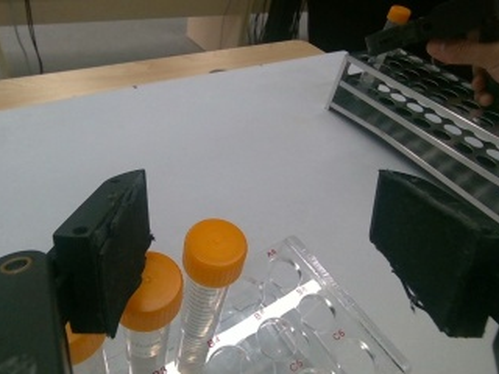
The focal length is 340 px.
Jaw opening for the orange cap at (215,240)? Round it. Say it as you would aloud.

Two centimetres

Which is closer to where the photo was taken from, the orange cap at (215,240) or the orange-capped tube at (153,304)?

The orange-capped tube

